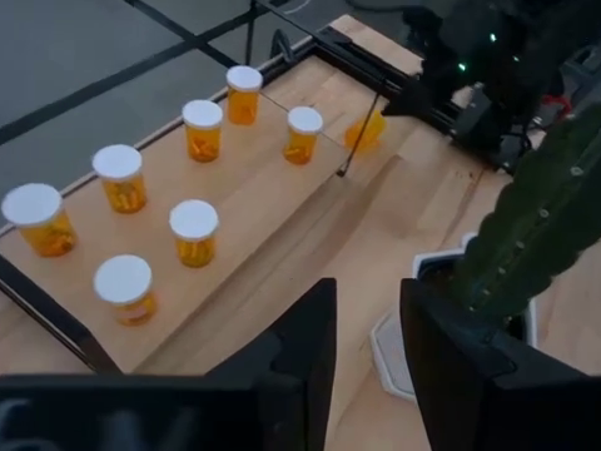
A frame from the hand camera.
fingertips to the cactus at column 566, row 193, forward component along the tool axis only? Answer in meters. approximately 0.136 meters
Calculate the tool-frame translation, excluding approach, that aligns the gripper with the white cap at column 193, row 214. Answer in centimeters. 15.0 centimeters to the left, 6.6 centimeters down
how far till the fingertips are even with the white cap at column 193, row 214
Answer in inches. approximately 10.9 inches
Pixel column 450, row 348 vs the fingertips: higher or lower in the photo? lower
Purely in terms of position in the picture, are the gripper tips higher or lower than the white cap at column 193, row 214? lower
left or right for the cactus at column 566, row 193 right
